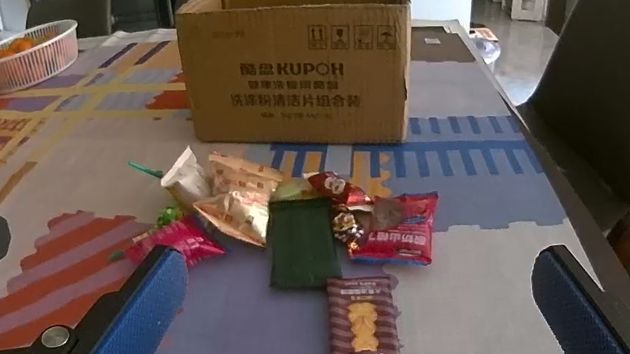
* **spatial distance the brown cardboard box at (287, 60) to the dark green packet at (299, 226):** 6 in
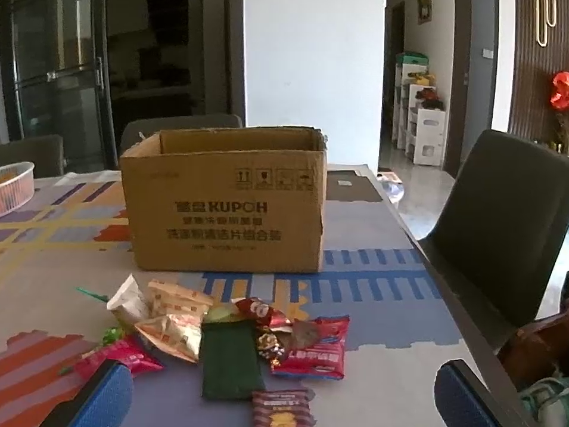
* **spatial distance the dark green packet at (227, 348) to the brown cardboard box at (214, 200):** 6 in
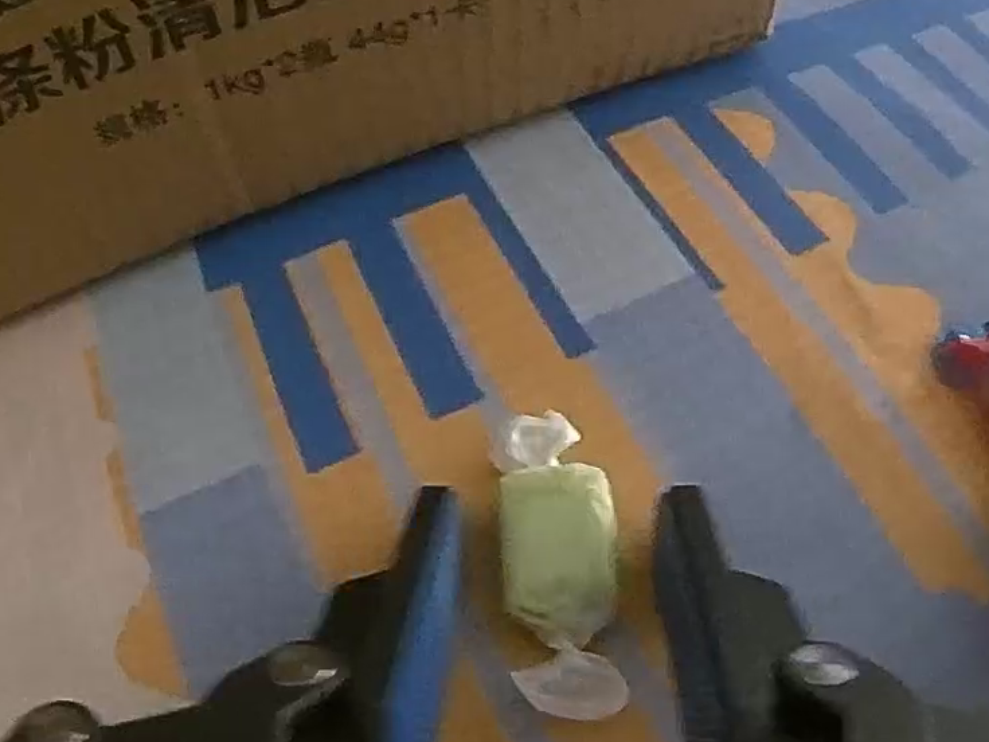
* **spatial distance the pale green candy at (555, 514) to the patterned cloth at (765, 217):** 3 in
